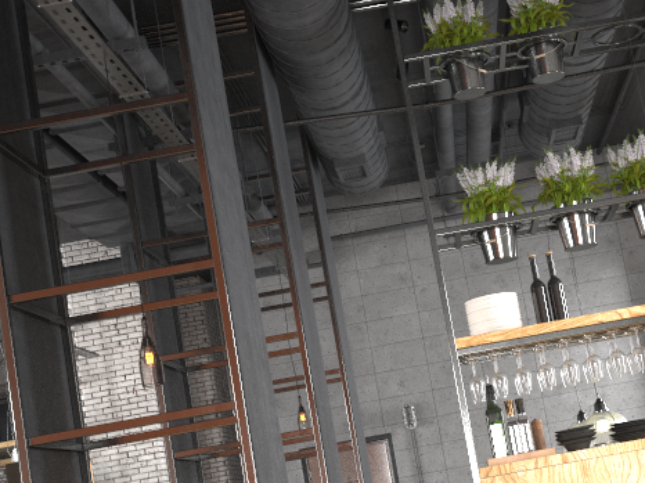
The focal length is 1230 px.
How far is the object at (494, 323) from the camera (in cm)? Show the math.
Endpoints: (468, 325), (521, 319)
Real size ≈ 33.1 cm
Size in the image = sqrt((521 - 468)^2 + (325 - 319)^2) = 53 px
Distance = focal length * real size / size in the image = 1230 * 33.1 / 53 = 768.2 cm
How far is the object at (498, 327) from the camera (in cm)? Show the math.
Endpoints: (468, 329), (520, 323)
Real size ≈ 32.7 cm
Size in the image = sqrt((520 - 468)^2 + (329 - 323)^2) = 52 px
Distance = focal length * real size / size in the image = 1230 * 32.7 / 52 = 773.5 cm
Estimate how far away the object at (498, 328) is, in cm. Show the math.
Endpoints: (469, 330), (521, 325)
Real size ≈ 33.1 cm
Size in the image = sqrt((521 - 469)^2 + (330 - 325)^2) = 52 px
Distance = focal length * real size / size in the image = 1230 * 33.1 / 52 = 782.9 cm
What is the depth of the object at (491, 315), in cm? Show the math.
Endpoints: (467, 314), (521, 318)
Real size ≈ 33.9 cm
Size in the image = sqrt((521 - 467)^2 + (318 - 314)^2) = 54 px
Distance = focal length * real size / size in the image = 1230 * 33.9 / 54 = 772.2 cm
